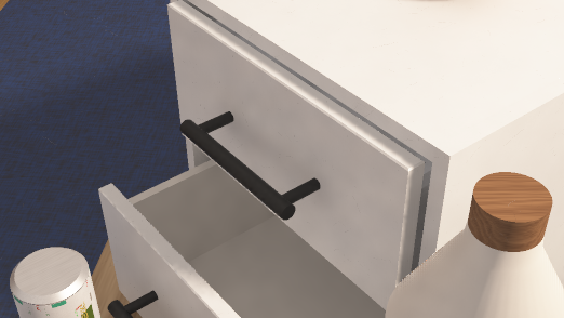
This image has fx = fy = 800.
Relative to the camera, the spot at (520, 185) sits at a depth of 32.4 cm.
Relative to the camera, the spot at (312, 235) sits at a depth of 53.0 cm.
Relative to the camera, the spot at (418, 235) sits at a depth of 46.4 cm.
